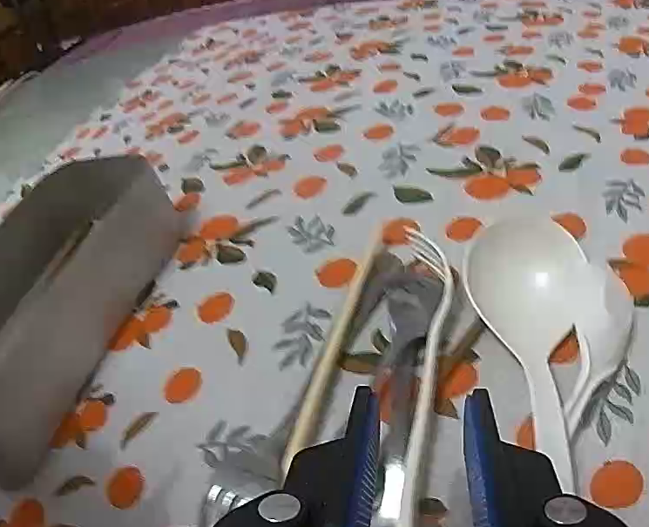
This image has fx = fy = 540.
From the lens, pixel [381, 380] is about 21.8 cm away.
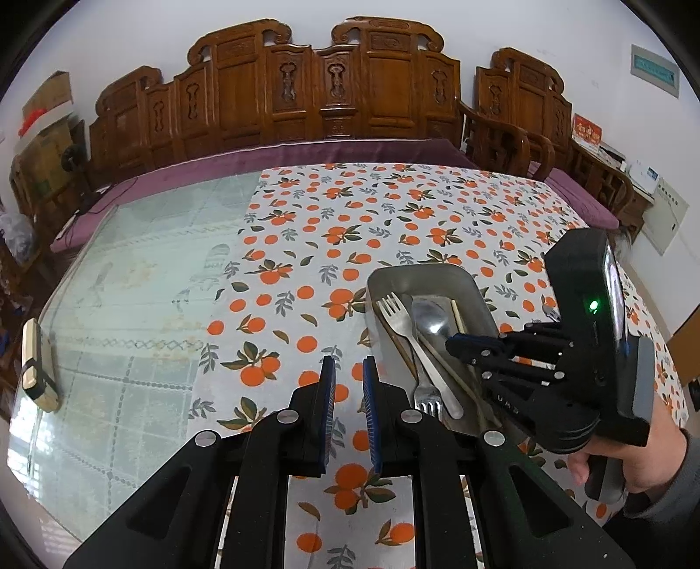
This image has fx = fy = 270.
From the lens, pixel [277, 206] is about 47.2 cm away.
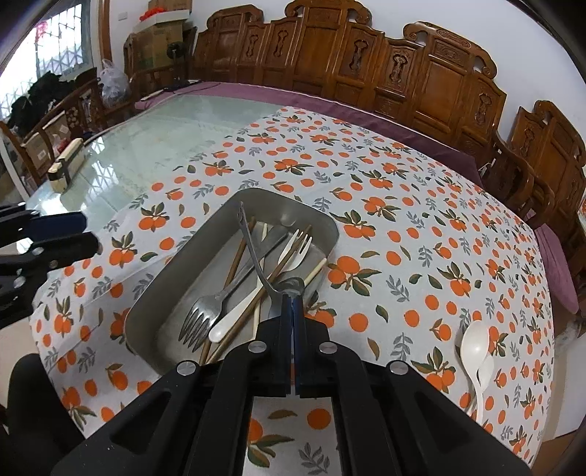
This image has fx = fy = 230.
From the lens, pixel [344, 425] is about 4.5 cm away.
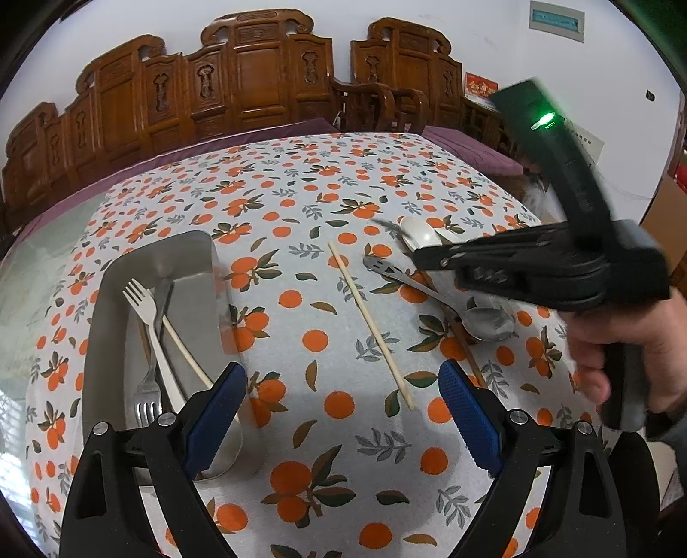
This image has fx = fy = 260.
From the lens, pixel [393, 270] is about 26.5 cm away.
